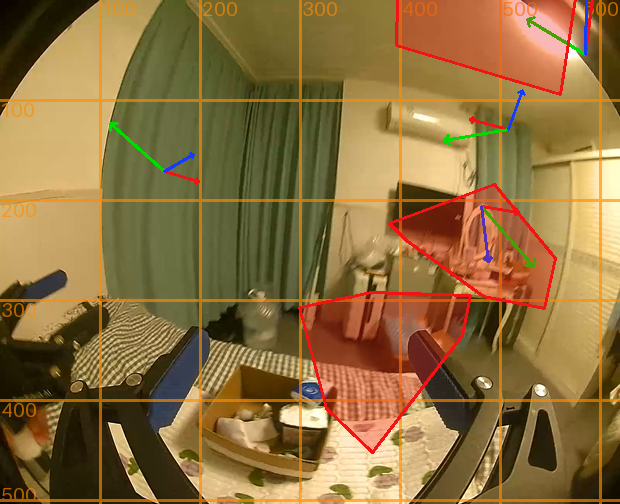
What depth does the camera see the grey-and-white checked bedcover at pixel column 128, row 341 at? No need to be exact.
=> Around 57 cm.
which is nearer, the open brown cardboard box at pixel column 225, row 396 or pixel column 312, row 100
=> That would be the open brown cardboard box at pixel column 225, row 396.
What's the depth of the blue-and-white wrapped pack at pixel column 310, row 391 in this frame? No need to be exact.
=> Approximately 40 cm.
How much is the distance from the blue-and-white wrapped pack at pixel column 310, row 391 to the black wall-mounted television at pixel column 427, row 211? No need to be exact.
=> About 214 cm, straight-line.
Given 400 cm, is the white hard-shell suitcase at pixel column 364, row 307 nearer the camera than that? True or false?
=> True
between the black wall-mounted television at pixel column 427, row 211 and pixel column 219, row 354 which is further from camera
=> The black wall-mounted television at pixel column 427, row 211 is further.
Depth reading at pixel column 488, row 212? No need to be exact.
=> That's 193 cm.
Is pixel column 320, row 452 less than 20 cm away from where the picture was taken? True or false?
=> False
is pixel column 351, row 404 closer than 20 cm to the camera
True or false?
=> False
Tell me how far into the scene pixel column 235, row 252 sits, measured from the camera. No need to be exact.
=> It's 237 cm away.
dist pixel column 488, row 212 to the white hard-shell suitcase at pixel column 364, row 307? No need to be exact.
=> They're about 165 cm apart.
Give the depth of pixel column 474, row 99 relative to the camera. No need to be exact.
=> It's 161 cm away.
